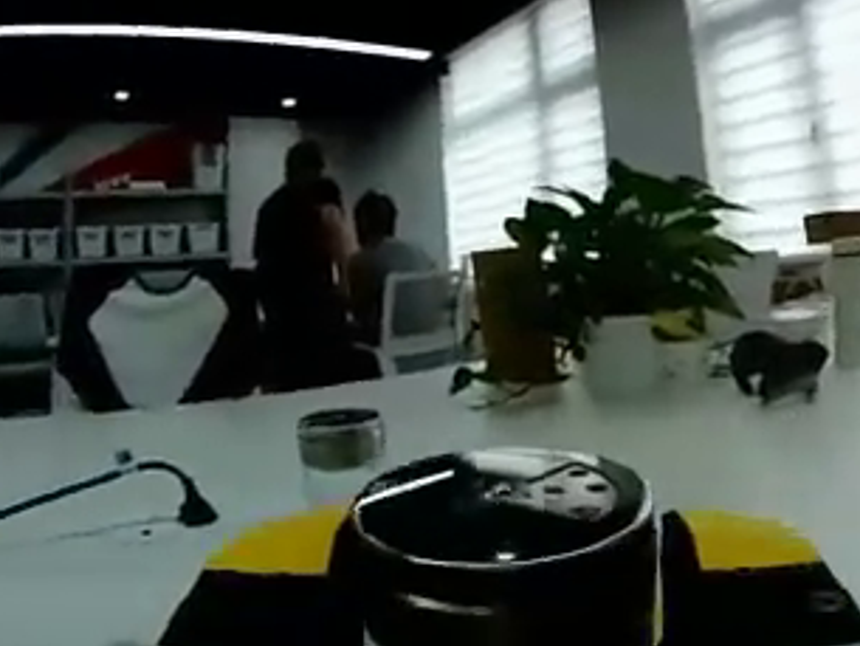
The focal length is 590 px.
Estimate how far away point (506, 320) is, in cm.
107.1
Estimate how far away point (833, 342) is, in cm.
96.2
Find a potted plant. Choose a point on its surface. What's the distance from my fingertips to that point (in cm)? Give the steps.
Where the fingertips would meet: at (506, 485), depth ~ 12.4 cm
Potted plant: at (627, 255), depth ~ 87.4 cm
Ahead = object depth - fingertip depth = 87.4 - 12.4 = 75.0 cm
Right of the fingertips ~ 16.5 cm
Down from the fingertips ~ -5.3 cm
Total distance = sqrt(ahead**2 + right**2 + down**2) = sqrt(75.0**2 + 16.5**2 + (-5.3)**2) = 77.0 cm
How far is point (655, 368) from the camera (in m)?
0.854
